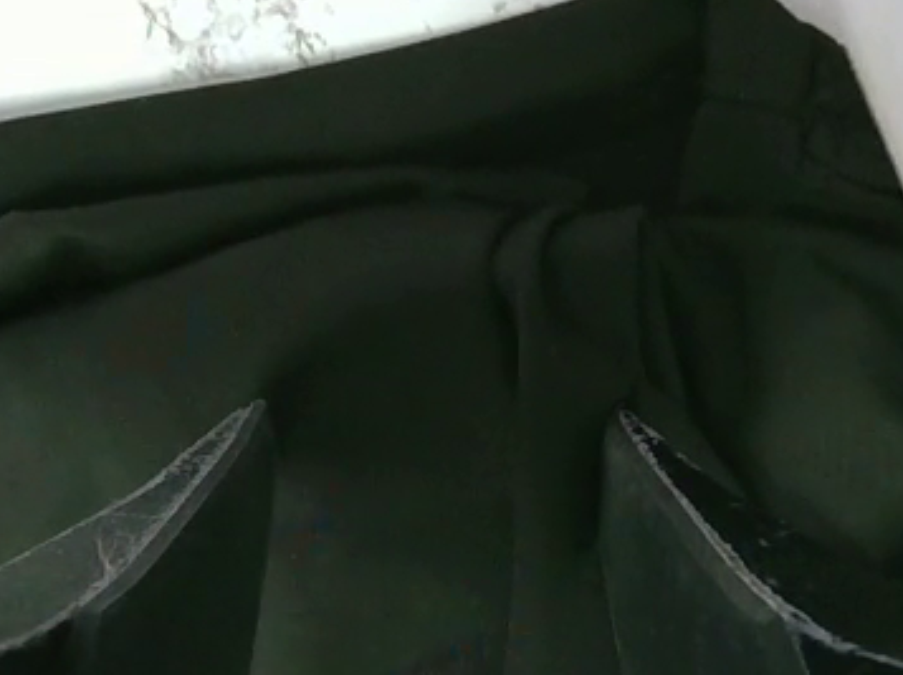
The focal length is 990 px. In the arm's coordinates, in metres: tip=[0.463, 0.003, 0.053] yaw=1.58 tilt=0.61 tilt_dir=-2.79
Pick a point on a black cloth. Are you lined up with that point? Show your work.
Black cloth: pixel (459, 246)
Spot straight below the gripper: (437, 428)
Offset right in the picture ≈ 0.001 m
Offset up in the picture ≈ 0.026 m
Picture right, in the arm's axes = (cos(yaw), sin(yaw)) = (cos(1.58), sin(1.58)) = (-0.009, 1.000)
Picture up, in the arm's axes = (-sin(yaw), cos(yaw)) = (-1.000, -0.009)
Move = offset right * picture right + offset up * picture up = 0.001 * (-0.009, 1.000) + 0.026 * (-1.000, -0.009) = (-0.026, 0.001) m
Target = tip + move = (0.463, 0.003) + (-0.026, 0.001) = (0.437, 0.004) m
Distance to move = sqrt((-0.026)^2 + 0.001^2) = 0.026 m
Lined up (within 0.02 m)? 0.026 >= 0.02, so no
